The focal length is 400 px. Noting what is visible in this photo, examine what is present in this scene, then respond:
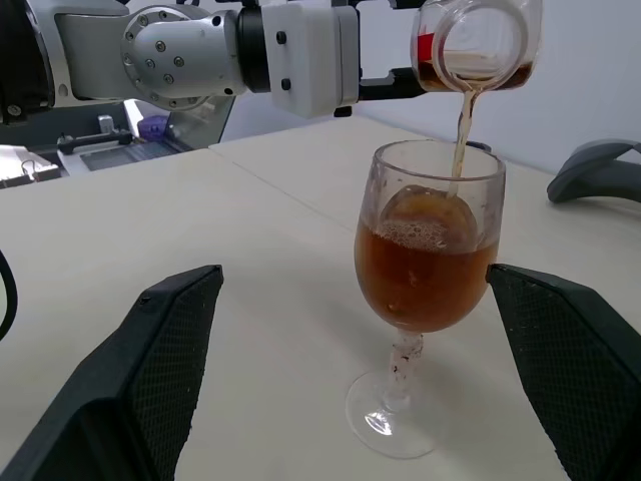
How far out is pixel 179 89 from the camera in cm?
22.4

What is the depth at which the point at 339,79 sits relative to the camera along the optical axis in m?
0.19

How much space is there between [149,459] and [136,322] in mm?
22

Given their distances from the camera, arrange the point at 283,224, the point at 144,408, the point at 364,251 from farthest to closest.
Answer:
the point at 283,224
the point at 364,251
the point at 144,408

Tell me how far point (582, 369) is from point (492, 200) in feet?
0.36

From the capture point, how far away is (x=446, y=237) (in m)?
0.17

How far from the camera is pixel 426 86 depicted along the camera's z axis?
17.5 centimetres

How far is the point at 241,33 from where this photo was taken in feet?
0.68

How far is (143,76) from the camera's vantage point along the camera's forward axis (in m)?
0.22

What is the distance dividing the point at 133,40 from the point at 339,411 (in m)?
0.26

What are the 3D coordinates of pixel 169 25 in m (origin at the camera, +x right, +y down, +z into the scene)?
(-0.079, -0.115, 0.209)

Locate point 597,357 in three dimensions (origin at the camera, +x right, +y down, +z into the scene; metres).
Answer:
(0.046, 0.019, 0.063)

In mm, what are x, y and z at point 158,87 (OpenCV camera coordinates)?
(-90, -87, 223)

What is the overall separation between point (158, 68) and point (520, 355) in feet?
0.72

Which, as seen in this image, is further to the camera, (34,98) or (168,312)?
(34,98)

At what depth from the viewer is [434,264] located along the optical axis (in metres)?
0.17

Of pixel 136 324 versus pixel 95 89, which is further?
pixel 95 89

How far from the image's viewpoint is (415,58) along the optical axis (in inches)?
6.45

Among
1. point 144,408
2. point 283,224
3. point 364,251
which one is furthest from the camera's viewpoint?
point 283,224

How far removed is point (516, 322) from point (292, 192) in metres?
0.48

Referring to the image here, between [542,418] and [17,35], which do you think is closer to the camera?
[542,418]

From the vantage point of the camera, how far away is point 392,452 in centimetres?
23.9

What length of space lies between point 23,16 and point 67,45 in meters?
0.02
